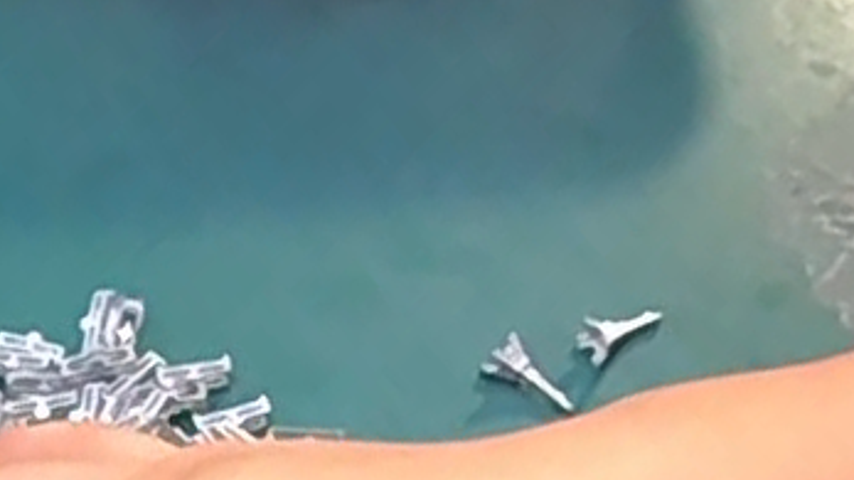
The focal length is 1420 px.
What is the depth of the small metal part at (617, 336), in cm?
31.5
